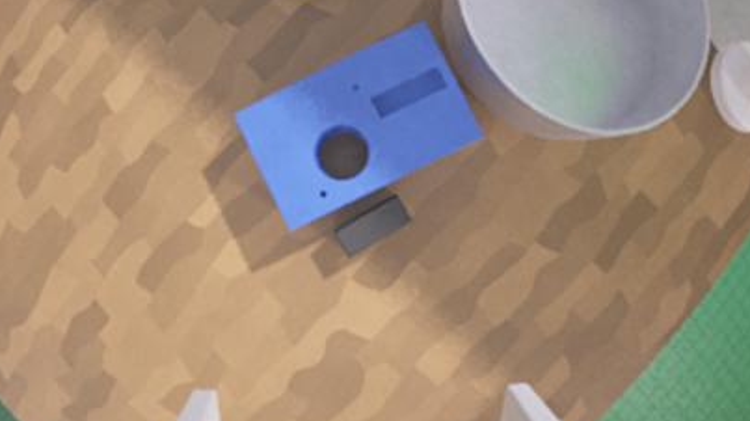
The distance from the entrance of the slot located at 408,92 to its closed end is 0.4 in.
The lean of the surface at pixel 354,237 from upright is 90°.
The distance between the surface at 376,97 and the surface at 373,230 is 4.0 in.
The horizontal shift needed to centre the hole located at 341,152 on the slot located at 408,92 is 2.6 in.
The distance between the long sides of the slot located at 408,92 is 0.7 in.
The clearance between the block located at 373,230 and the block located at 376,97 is 0.4 in.
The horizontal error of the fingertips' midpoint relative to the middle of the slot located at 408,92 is 4.9 in.
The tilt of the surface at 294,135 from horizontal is 0°.
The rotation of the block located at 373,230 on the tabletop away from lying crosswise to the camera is 31°.
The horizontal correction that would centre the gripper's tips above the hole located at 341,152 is 3.1 in.
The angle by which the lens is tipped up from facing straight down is 3°.
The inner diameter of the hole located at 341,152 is 1.6 in.
